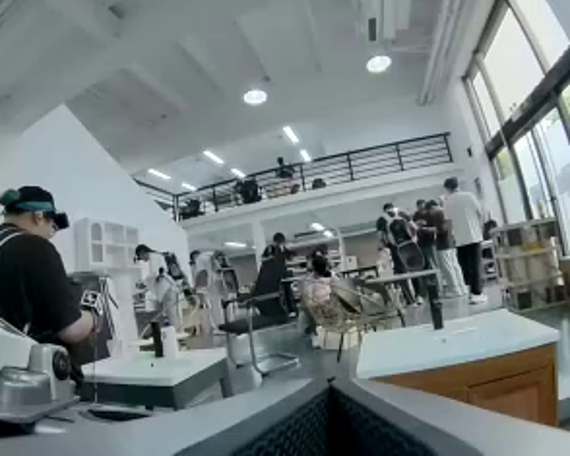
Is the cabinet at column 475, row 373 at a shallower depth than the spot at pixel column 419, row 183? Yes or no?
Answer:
yes
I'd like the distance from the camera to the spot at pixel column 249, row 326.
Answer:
It's about 224 cm away.
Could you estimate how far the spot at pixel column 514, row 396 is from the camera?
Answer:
I'd say 59 cm.
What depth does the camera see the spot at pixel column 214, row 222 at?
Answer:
Roughly 708 cm.
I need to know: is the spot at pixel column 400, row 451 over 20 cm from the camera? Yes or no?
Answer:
no
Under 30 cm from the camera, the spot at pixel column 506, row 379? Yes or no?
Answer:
no
